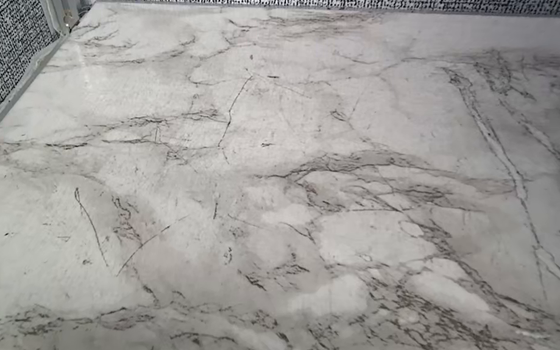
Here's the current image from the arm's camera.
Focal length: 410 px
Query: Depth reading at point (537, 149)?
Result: 29.3 cm.
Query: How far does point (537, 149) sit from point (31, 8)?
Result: 46.9 cm.
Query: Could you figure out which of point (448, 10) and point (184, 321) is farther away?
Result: Point (448, 10).
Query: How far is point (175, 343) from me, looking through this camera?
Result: 18.8 cm.
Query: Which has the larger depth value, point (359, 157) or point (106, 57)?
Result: Point (106, 57).
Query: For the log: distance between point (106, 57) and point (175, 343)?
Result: 24.8 cm.
